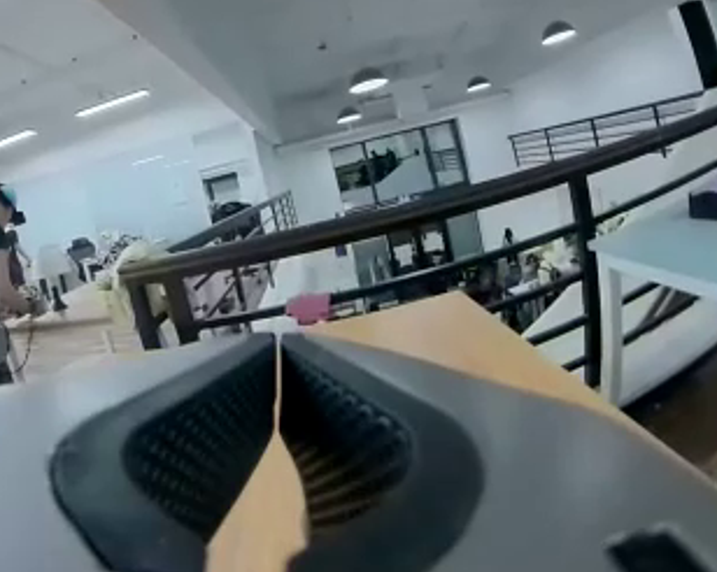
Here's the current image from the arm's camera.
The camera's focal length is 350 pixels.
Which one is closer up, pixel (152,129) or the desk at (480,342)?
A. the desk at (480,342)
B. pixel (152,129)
A
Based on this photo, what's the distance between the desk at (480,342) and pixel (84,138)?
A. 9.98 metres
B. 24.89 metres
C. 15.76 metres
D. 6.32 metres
D
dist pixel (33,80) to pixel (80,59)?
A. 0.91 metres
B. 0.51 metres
A
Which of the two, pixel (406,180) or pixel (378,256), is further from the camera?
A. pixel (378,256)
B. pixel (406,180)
A
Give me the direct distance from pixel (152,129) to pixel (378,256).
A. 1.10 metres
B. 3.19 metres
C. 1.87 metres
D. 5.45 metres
D
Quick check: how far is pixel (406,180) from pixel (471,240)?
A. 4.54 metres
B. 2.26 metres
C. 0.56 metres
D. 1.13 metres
B
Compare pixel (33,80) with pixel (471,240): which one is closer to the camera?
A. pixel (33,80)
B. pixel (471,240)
A
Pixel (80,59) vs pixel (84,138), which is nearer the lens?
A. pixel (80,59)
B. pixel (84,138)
A
